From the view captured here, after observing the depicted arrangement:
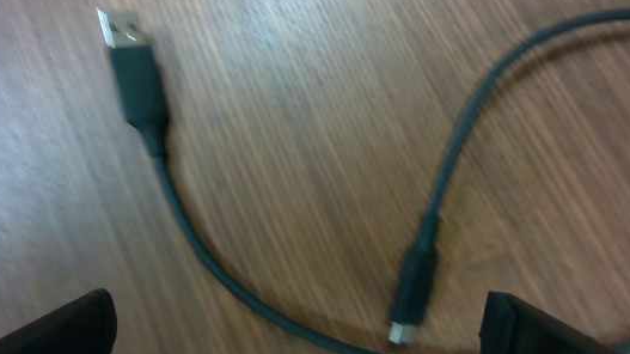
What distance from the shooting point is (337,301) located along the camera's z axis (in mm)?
126

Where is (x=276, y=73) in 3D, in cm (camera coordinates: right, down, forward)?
(-1.3, -3.6, 13.5)

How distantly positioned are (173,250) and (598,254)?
0.140m

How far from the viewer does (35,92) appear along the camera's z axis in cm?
13.3

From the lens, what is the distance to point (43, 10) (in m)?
0.137

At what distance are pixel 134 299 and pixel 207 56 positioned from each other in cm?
8.6

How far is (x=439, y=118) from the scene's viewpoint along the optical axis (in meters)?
0.134

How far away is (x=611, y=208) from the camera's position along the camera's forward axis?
0.131m

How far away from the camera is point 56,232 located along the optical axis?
0.417 ft

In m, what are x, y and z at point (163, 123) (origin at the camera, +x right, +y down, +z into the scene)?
(-0.052, -0.018, 0.131)

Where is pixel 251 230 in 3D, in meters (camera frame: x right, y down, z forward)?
(-0.021, 0.018, 0.128)

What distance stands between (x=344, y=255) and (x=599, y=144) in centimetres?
9.5

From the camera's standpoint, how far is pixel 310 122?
0.133m

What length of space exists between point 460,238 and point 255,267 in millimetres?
68

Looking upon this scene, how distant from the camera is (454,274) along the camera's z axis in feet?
0.419

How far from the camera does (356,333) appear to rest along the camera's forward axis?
0.125 meters

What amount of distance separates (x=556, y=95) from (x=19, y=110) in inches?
7.41
